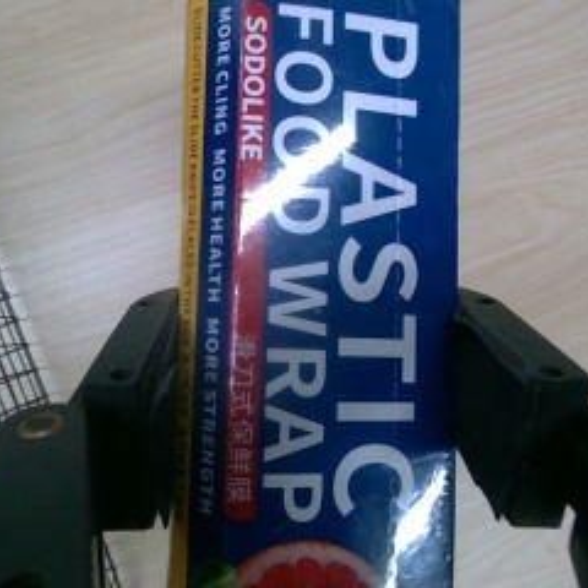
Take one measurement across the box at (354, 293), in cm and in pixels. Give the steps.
Real span ≈ 4.7 cm
Opposite edges: (181, 291), (453, 295)
Span in the image = √((453 − 181)² + (295 − 291)²) = 272 px
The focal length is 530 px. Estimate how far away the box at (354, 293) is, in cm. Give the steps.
Distance from the camera = focal length × real span ÷ span in the image = 530 × 4.7 ÷ 272 = 9.2 cm
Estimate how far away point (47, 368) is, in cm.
25.7
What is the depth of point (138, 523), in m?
0.07
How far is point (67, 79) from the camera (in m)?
0.27
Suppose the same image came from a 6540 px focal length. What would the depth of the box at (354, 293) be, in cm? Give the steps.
Distance from the camera = focal length × real span ÷ span in the image = 6540 × 4.7 ÷ 272 = 113.0 cm
